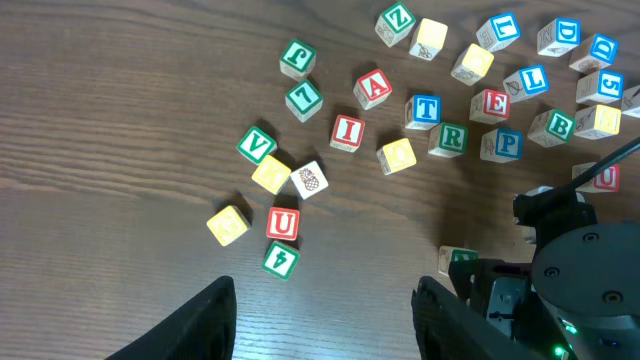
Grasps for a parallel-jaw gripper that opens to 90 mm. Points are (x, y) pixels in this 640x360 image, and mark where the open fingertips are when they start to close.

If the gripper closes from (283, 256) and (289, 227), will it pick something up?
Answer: No

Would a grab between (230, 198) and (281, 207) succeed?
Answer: No

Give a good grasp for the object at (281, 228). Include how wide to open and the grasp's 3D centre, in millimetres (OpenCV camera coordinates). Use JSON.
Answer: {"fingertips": [[258, 239], [309, 244]], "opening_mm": 55, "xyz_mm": [-41, 66, 350]}

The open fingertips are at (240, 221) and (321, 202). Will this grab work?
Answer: No

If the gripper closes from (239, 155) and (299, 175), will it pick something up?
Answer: No

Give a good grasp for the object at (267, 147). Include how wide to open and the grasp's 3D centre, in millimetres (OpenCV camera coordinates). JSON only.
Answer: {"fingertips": [[261, 201], [289, 140]], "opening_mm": 73, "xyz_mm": [-51, -11, 356]}

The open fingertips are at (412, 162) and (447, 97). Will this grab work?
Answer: No

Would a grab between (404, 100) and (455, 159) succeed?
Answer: Yes

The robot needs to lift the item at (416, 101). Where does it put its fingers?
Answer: [[416, 142], [444, 116]]

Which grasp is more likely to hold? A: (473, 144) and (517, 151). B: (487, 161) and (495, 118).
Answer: A

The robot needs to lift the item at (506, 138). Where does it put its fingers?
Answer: [[478, 126], [514, 167]]

